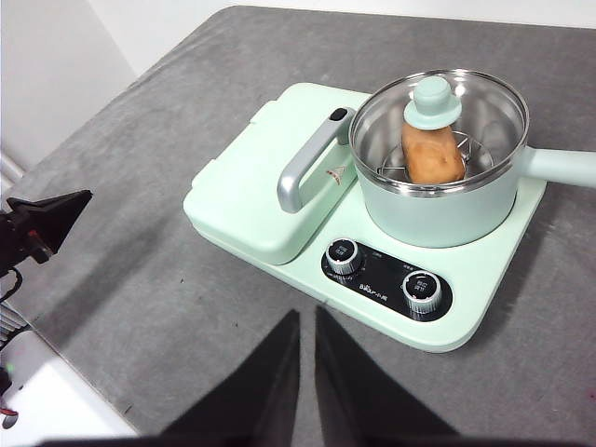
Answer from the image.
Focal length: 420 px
Depth of the lid at (487,105) from the viewer? No need to be exact. It may not be in the frame, in which case answer 'unknown'. About 406 millimetres.
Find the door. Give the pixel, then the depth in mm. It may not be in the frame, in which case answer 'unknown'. unknown
Which has the lower depth value, the surface at (181,344) or the orange-brown potato? It may not be in the frame, in which case answer 'unknown'. The orange-brown potato.
